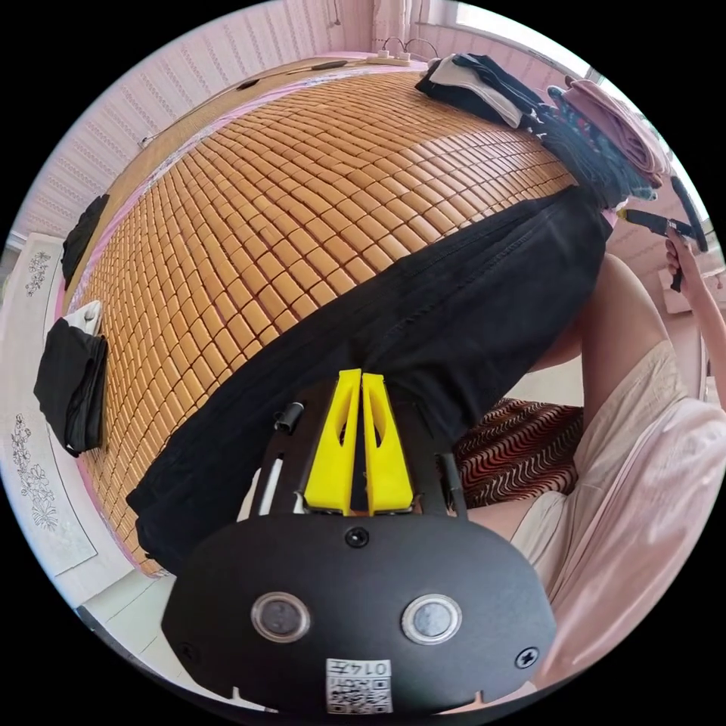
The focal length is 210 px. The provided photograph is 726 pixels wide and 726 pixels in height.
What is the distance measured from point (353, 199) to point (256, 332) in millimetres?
227

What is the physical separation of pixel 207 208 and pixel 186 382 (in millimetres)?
317

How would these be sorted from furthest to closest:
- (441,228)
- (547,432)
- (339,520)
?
(547,432), (441,228), (339,520)

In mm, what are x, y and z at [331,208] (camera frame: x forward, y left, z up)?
(245, 47, 226)

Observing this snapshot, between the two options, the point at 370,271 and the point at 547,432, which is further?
the point at 547,432

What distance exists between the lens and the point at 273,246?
244 millimetres

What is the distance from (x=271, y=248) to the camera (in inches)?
9.58

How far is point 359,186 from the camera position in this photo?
0.244m

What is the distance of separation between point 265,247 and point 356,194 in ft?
0.493

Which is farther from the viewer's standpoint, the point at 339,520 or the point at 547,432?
the point at 547,432

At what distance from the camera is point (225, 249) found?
247 millimetres

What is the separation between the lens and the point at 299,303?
9.38 inches

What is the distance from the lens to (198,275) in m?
0.247

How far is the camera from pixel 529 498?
21.5 centimetres

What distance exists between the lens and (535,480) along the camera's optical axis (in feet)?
0.850

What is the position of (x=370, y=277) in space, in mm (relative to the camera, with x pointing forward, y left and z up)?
(238, -7, 110)

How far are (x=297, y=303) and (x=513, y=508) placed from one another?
381mm

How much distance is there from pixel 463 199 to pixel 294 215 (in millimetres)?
251

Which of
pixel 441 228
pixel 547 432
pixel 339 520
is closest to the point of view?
pixel 339 520

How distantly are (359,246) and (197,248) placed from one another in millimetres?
276

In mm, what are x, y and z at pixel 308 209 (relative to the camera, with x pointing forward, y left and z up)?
(246, 81, 230)

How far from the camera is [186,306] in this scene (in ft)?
0.797

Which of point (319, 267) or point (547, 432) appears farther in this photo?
point (547, 432)
